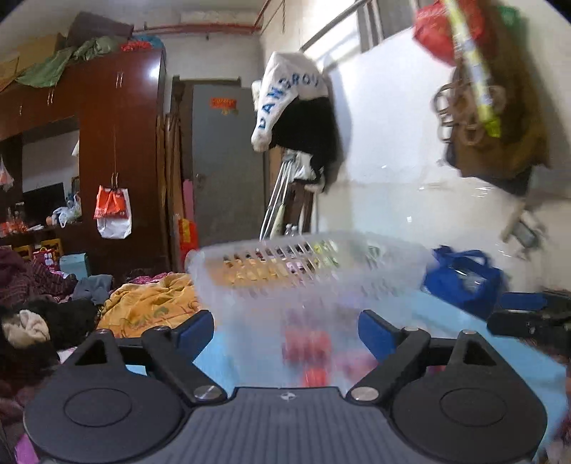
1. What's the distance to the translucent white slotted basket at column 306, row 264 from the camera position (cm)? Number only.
40.4
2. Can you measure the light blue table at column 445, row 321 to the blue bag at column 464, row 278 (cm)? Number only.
38.2
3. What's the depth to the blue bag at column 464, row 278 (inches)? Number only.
25.6
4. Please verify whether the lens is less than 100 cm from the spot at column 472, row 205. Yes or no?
Yes
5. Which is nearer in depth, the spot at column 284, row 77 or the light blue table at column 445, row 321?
light blue table at column 445, row 321
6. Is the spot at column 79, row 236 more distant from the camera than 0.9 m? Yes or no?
Yes
